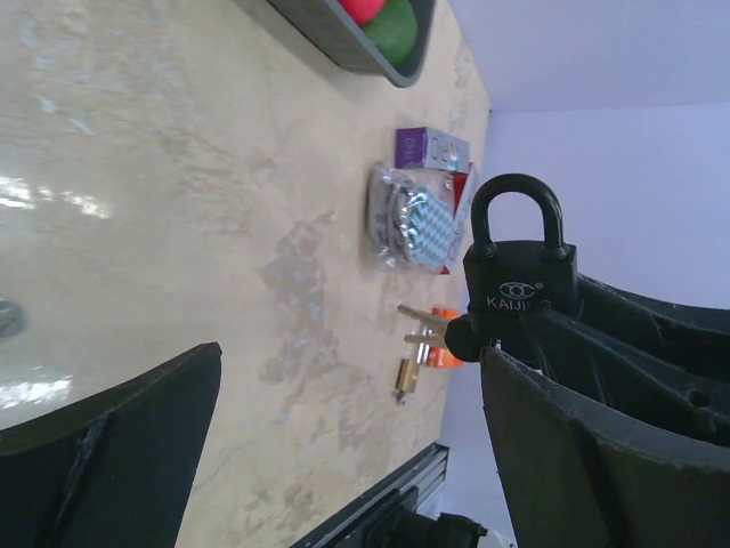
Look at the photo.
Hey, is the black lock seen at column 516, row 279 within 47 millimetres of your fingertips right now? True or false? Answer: False.
